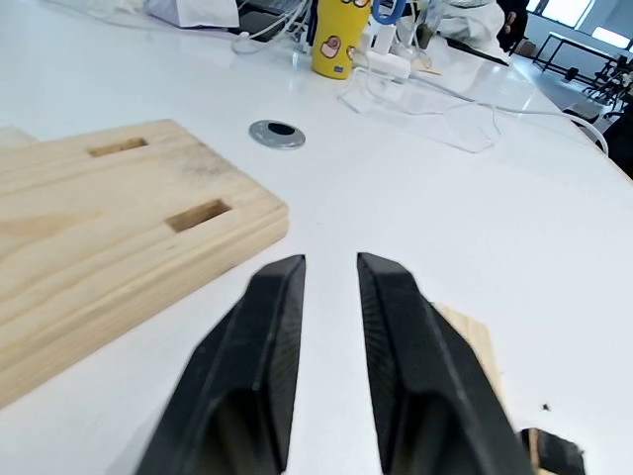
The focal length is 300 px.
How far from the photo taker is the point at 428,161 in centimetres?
36.1

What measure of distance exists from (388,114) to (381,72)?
19.5 cm

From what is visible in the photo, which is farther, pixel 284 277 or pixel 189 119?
pixel 189 119

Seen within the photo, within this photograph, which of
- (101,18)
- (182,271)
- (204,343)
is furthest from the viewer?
(101,18)

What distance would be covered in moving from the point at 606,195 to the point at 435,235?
0.35m

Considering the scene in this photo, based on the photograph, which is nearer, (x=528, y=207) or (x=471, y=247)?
(x=471, y=247)

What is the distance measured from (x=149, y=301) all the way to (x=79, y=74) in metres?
0.32

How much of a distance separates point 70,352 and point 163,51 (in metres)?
0.45

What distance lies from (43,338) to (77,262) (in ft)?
0.12

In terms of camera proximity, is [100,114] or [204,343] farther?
[100,114]

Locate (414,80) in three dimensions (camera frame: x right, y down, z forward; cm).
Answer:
(19.3, -35.4, 62.5)

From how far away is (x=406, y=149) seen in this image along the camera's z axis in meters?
0.37

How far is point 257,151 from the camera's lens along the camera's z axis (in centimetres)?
28.6

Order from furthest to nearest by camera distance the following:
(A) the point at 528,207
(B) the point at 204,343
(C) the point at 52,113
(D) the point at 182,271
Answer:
(A) the point at 528,207 → (C) the point at 52,113 → (D) the point at 182,271 → (B) the point at 204,343

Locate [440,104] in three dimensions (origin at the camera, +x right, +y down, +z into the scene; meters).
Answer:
(0.215, -0.267, 0.547)

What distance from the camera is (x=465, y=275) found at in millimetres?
229

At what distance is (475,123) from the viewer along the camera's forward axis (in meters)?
0.52

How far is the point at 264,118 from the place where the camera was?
34.1cm

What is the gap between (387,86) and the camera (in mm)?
547

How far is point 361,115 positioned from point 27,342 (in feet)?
1.36

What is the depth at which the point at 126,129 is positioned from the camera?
0.22m

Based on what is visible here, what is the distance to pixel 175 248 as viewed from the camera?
5.96 inches

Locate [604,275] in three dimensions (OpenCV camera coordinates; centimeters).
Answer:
(25.9, 2.2, 27.4)
